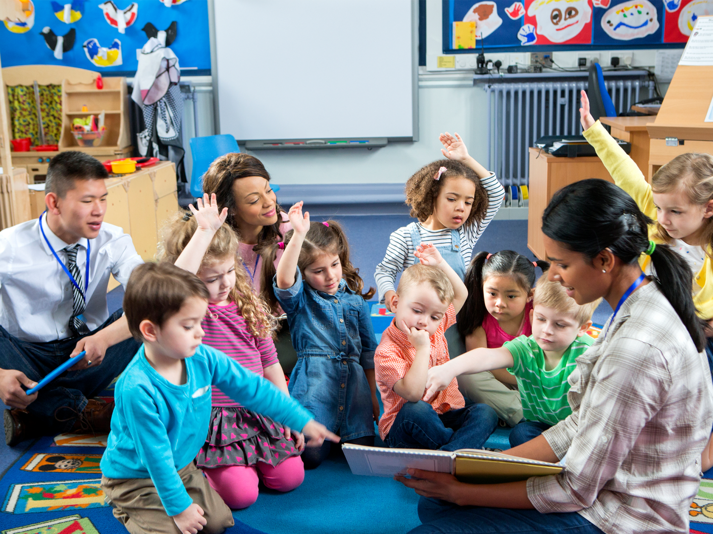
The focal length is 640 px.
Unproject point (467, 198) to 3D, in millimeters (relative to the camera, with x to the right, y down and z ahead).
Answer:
(387, -240, 2230)

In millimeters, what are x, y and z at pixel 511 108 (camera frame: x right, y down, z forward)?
(1266, -1298, 5219)

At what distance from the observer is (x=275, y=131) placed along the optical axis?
5551mm

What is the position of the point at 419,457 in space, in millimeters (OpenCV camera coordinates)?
(115, 350, 1170)

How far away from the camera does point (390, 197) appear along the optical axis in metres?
5.68

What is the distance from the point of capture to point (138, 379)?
1.27 m

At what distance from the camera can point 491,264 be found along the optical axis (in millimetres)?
2018

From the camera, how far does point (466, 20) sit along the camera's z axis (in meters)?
5.24

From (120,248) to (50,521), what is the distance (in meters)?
0.95

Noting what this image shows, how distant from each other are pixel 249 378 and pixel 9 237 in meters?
1.16

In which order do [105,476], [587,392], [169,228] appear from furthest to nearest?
1. [169,228]
2. [105,476]
3. [587,392]

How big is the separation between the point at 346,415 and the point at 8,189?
2.02 meters

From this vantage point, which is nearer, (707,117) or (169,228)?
(169,228)

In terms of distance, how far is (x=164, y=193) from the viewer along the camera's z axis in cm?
426

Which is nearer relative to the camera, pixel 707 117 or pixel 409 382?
pixel 409 382

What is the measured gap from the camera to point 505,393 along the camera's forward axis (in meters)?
2.01

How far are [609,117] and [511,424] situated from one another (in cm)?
251

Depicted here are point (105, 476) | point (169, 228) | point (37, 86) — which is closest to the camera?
point (105, 476)

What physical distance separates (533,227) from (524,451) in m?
2.99

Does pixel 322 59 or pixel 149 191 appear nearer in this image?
pixel 149 191

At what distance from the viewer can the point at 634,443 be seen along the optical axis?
1075 mm

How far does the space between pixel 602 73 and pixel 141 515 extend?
472 centimetres

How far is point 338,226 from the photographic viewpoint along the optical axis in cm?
199
